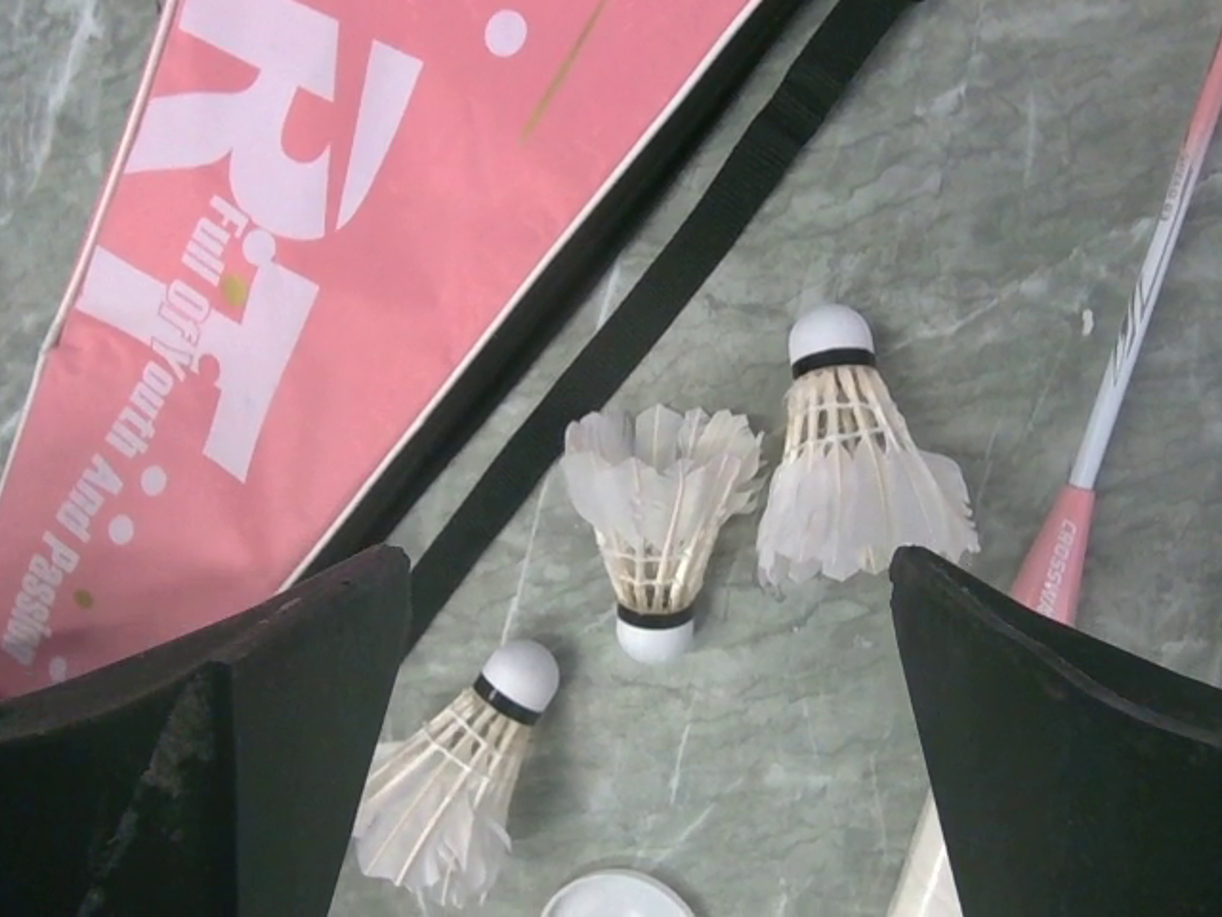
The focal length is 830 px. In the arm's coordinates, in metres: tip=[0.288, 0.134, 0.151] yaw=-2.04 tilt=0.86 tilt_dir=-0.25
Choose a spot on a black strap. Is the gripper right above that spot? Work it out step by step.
Black strap: at (741, 176)
Where the gripper would land: (746, 504)
Gap right in the image ≈ -0.007 m
Gap up in the image ≈ 0.109 m
Image right, in the arm's axes = (cos(yaw), sin(yaw)) = (cos(-2.04), sin(-2.04)) = (-0.452, -0.892)
Image up, in the arm's axes = (-sin(yaw), cos(yaw)) = (0.892, -0.452)
Move = gap right × image right + gap up × image up = -0.007 × (-0.452, -0.892) + 0.109 × (0.892, -0.452) = (0.100, -0.043) m
New position = tip + move = (0.288, 0.134) + (0.100, -0.043) = (0.388, 0.091) m
Length of the move = √(0.100² + (-0.043)²) = 0.109 m
Lined up (within 0.02 m)? 0.109 ≥ 0.02, so no
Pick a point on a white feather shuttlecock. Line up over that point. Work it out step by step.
White feather shuttlecock: at (865, 495)
Where the gripper would land: (746, 504)
Gap right in the image ≈ 0.037 m
Gap up in the image ≈ 0.005 m
Image right, in the arm's axes = (cos(yaw), sin(yaw)) = (cos(-2.04), sin(-2.04)) = (-0.452, -0.892)
Image up, in the arm's axes = (-sin(yaw), cos(yaw)) = (0.892, -0.452)
Move = gap right × image right + gap up × image up = 0.037 × (-0.452, -0.892) + 0.005 × (0.892, -0.452) = (-0.012, -0.035) m
New position = tip + move = (0.288, 0.134) + (-0.012, -0.035) = (0.276, 0.099) m
Length of the move = √((-0.012)² + (-0.035)²) = 0.037 m
Already lined up (within 0.02 m)? 0.037 ≥ 0.02, so no
